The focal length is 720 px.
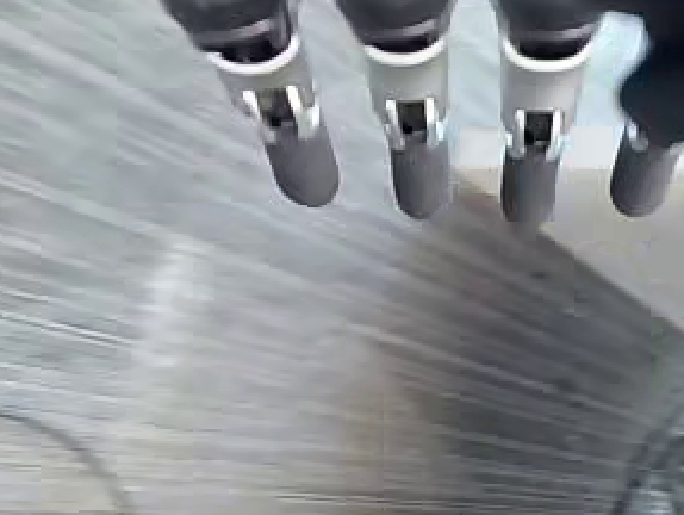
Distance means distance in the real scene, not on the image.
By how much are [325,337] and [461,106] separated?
346 millimetres

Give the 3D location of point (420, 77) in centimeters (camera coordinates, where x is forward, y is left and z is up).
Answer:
(20.2, -2.2, 5.0)

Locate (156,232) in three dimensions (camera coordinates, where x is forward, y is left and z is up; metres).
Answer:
(0.729, 0.162, 0.022)

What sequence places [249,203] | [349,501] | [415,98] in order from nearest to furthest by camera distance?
[415,98] → [249,203] → [349,501]

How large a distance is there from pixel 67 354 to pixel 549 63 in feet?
1.996

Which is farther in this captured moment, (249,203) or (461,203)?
(461,203)

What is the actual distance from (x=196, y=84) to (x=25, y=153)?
0.158 metres

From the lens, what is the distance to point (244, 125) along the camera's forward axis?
766 millimetres

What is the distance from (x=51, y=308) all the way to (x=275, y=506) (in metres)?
0.333

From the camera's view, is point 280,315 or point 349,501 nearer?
point 280,315

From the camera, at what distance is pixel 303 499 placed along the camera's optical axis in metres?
0.873

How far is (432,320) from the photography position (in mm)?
965

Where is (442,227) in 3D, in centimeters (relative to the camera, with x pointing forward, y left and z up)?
(95.1, -13.4, 4.1)

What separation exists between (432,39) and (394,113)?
0.032m

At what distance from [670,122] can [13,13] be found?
66.2 centimetres

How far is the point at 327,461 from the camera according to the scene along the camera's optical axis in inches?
35.01

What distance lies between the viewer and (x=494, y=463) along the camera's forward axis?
43.17 inches

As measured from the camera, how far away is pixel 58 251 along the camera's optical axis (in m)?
0.683

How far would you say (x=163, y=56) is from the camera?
28.13 inches

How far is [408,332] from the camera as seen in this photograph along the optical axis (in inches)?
37.11

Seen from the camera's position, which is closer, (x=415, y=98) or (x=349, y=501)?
(x=415, y=98)

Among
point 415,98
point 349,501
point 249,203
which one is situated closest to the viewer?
point 415,98

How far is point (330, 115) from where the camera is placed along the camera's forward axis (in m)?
0.826
